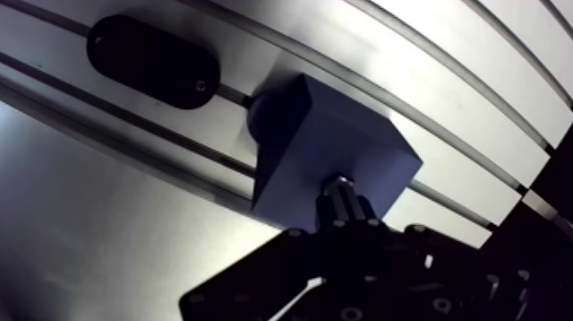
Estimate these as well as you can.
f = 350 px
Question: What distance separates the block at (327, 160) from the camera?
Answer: Close to 186 millimeters.

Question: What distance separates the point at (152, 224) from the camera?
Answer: Close to 276 millimeters.

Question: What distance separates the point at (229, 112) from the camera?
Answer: Close to 246 millimeters.

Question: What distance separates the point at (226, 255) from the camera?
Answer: Close to 293 millimeters.

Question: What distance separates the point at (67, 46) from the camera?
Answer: Close to 215 millimeters.

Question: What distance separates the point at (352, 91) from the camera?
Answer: Close to 241 millimeters.

